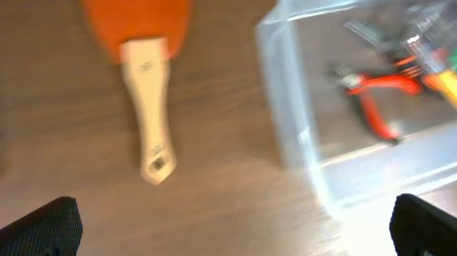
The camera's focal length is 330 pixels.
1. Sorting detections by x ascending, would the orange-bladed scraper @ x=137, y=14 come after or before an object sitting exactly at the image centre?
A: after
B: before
B
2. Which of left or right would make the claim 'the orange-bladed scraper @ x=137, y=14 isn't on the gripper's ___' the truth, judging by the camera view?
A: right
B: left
A
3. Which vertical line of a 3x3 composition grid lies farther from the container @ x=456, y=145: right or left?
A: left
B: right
A
